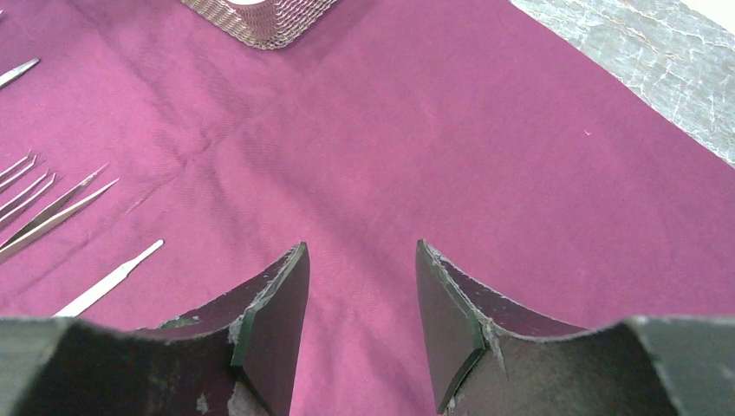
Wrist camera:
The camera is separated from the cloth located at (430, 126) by 310 millimetres.
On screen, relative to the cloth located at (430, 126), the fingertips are lower.
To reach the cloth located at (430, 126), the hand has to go right.
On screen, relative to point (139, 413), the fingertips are higher.
